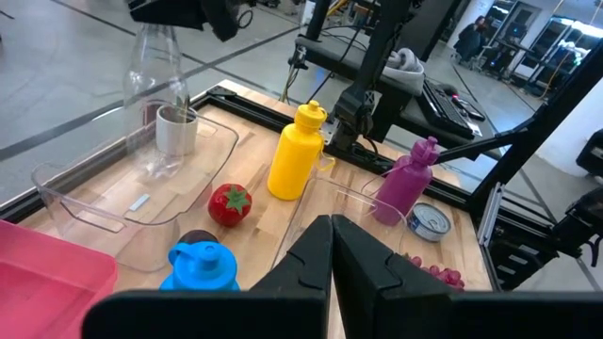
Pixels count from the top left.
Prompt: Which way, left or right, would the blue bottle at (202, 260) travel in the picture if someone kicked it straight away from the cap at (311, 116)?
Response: Left.

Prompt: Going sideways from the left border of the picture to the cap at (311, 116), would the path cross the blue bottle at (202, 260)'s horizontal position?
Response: Yes.

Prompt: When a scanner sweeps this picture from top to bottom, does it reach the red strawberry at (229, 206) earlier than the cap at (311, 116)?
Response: No.

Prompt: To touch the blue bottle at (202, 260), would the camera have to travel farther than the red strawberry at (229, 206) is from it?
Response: No.

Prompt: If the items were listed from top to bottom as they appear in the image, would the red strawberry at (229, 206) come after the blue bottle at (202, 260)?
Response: No.

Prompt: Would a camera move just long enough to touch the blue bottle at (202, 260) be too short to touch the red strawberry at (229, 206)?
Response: Yes.

